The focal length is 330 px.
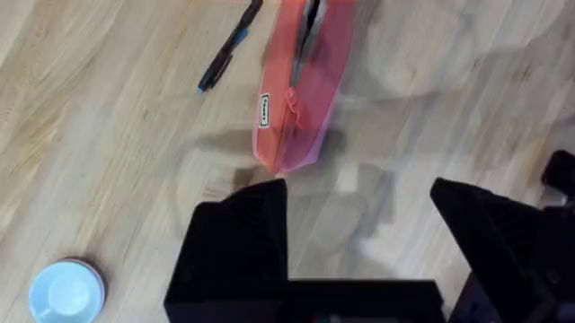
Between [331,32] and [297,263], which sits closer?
[331,32]

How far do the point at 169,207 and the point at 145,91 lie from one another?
140 millimetres

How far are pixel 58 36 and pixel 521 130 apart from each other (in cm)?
56.7

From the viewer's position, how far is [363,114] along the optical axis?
39.5 centimetres

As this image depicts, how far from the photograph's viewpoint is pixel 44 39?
1.254ft

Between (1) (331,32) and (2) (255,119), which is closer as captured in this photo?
(1) (331,32)

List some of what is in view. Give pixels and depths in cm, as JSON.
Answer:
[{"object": "pale blue cup", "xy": [66, 292], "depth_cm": 37.0}]

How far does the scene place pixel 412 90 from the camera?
0.40 metres

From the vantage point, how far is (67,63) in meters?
0.38

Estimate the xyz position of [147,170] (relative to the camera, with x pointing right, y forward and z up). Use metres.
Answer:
(-0.161, 0.385, -0.007)

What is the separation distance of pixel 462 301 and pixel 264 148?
11.82 inches

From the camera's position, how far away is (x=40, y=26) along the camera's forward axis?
0.38m

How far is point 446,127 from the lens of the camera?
39.9 centimetres

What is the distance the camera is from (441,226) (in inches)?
15.64

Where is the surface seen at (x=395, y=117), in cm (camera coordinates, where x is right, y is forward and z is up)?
(13.4, 39.7, 5.7)

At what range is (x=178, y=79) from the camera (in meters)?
0.39

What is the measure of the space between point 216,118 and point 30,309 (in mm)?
300
